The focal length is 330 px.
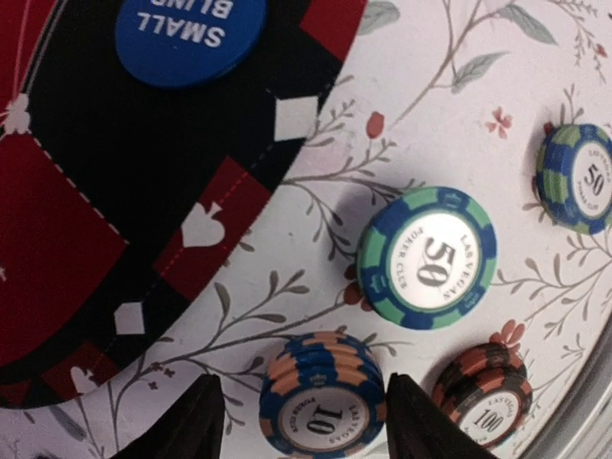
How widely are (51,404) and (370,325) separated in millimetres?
144

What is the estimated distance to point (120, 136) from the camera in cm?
8.7

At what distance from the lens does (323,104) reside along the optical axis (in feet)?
0.290

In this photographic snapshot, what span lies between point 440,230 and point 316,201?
0.118 ft

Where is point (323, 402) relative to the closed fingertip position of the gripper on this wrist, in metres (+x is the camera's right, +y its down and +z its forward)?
(0.006, 0.000, -0.008)

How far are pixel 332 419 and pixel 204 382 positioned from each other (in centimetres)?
4.0

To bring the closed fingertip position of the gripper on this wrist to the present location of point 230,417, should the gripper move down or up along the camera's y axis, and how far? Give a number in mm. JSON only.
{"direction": "down", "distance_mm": 19}

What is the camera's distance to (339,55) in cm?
8.6

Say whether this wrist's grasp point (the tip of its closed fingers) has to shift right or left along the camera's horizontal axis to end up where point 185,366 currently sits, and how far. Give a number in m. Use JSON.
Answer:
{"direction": "left", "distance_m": 0.041}

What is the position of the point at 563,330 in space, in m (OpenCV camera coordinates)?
(0.112, 0.045, 0.104)

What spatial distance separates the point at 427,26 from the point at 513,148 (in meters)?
0.050

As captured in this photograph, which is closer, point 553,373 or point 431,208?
point 431,208

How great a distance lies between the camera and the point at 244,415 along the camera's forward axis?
104 millimetres

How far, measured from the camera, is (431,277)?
3.19 inches

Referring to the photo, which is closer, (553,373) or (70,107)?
(70,107)

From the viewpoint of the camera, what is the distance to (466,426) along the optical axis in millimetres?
89

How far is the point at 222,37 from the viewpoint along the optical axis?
0.080 metres

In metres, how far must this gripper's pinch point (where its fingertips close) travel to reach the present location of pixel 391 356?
0.032

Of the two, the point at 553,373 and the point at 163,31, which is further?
the point at 553,373

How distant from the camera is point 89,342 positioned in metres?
0.097

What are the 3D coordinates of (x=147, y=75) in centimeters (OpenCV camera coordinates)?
(-4.6, -4.4, 8.1)

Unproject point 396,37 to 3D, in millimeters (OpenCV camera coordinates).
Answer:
(29, -58, 88)

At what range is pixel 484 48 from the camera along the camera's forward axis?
88 mm

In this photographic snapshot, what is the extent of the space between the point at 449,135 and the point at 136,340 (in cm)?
12.3

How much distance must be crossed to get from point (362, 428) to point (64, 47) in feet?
0.534
